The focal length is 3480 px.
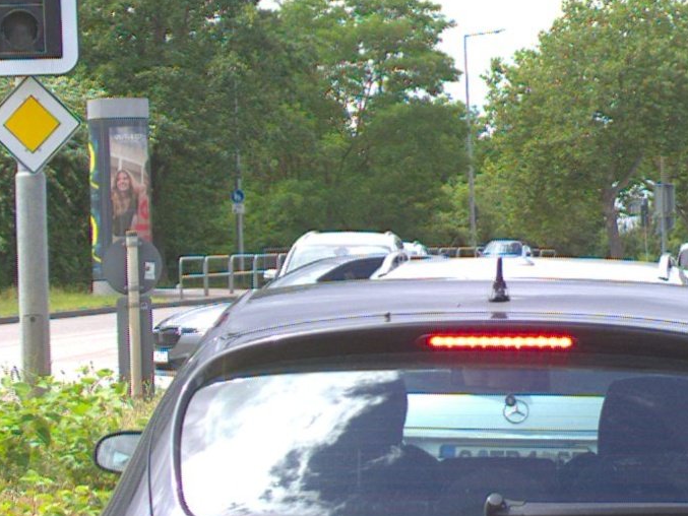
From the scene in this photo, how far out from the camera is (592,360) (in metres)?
6.26

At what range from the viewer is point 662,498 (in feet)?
21.1

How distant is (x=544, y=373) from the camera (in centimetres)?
625

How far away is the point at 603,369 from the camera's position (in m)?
6.12
